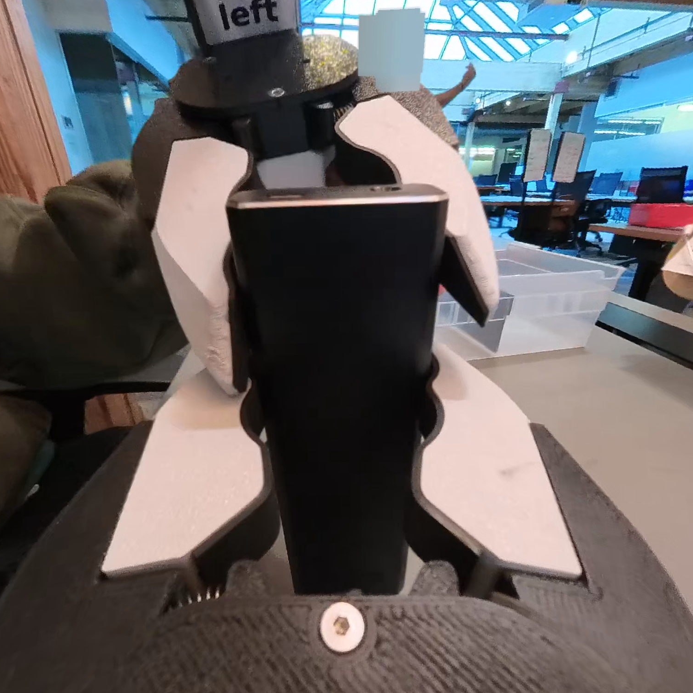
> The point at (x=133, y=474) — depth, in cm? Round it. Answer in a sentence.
The distance between the lens and the point at (x=133, y=474) is 7 centimetres.
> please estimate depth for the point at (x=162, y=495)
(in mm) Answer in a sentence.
Seen from the camera, the point at (x=162, y=495) lies at a depth of 70 millimetres.
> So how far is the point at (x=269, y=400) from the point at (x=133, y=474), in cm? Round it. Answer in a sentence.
The point at (x=269, y=400) and the point at (x=133, y=474) are 4 centimetres apart.
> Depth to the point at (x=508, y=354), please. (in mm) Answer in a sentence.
The distance between the lens and the point at (x=508, y=354) is 459 millimetres.
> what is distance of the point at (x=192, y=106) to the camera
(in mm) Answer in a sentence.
The estimated depth of the point at (x=192, y=106) from the camera is 134 millimetres.
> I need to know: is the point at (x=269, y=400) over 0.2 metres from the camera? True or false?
False
